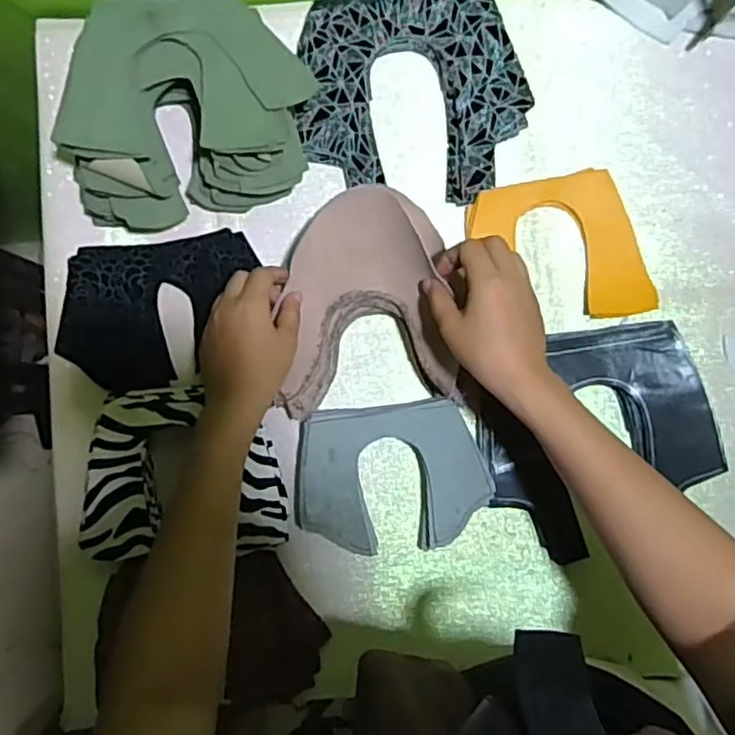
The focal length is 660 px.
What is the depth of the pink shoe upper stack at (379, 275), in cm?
54.0
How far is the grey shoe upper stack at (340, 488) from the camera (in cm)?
56.2
